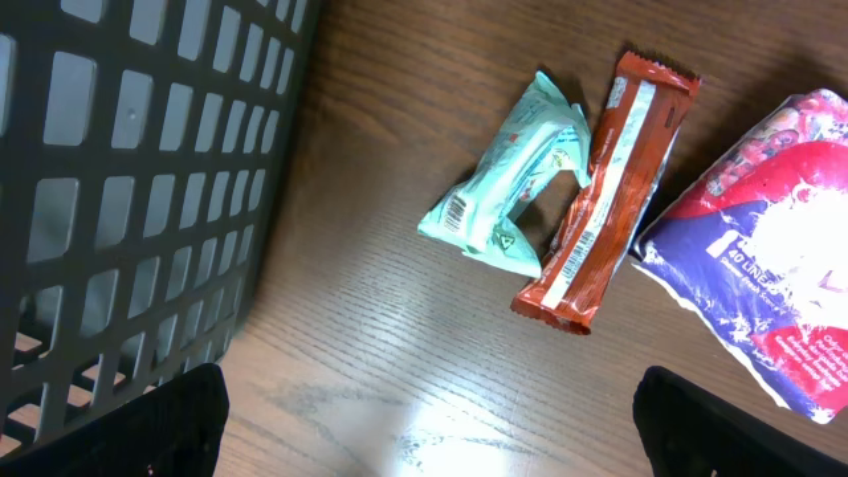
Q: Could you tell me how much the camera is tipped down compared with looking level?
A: Approx. 78 degrees
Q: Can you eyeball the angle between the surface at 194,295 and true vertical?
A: Approx. 7 degrees
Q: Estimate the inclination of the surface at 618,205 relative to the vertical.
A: Approx. 69 degrees
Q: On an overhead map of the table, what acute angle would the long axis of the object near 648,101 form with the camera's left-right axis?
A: Approx. 68 degrees
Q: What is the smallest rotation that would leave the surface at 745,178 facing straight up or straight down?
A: Approx. 29 degrees
